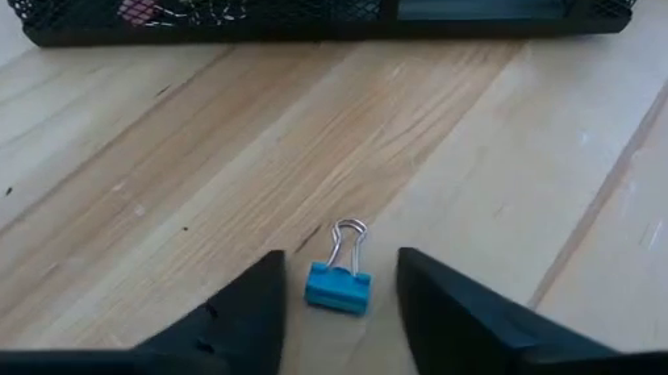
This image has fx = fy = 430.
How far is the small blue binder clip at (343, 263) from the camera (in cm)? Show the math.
Physical size ≈ 2.1 cm
Edges: (334, 308), (353, 219)
Size in the image = √((353 − 334)² + (308 − 219)²) = 91 px
Distance from the camera = focal length × physical size ÷ size in the image = 430 × 2.1 ÷ 91 = 9.9 cm
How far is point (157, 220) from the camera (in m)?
0.101
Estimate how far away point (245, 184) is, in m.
0.103
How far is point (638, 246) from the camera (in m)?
0.094
